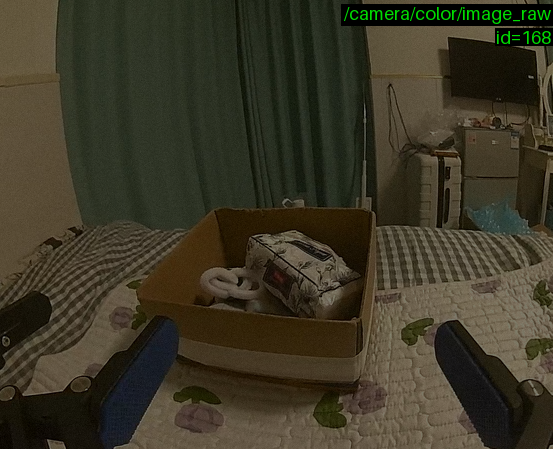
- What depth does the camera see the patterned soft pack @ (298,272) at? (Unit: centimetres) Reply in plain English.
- The range from the camera to the patterned soft pack @ (298,272) is 29 cm.
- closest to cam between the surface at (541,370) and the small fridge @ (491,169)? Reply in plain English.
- When the surface at (541,370) and the small fridge @ (491,169) are compared by distance to the camera, the closer is the surface at (541,370).
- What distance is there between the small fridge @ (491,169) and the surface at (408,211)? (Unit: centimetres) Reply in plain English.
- A straight line from the small fridge @ (491,169) to the surface at (408,211) would be 64 cm long.
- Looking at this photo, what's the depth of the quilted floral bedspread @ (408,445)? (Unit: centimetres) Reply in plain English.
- The distance between the lens and the quilted floral bedspread @ (408,445) is 19 cm.
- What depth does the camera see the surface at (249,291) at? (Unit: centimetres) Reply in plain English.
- As far as I can tell, the surface at (249,291) is 32 cm from the camera.
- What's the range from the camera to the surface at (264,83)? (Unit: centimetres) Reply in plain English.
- The distance between the lens and the surface at (264,83) is 209 cm.
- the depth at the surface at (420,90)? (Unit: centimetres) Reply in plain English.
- The surface at (420,90) appears at a camera distance of 178 cm.
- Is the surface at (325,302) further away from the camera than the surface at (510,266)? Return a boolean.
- False
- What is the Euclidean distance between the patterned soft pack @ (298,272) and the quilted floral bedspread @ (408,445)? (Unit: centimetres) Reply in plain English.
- The patterned soft pack @ (298,272) and the quilted floral bedspread @ (408,445) are 19 cm apart.
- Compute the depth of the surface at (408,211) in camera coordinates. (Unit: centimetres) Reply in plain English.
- Along the camera's viewing axis, the surface at (408,211) is 194 cm out.
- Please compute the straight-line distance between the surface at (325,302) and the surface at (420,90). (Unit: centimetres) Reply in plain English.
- Taking depth into account, the surface at (325,302) and the surface at (420,90) are 202 cm apart.
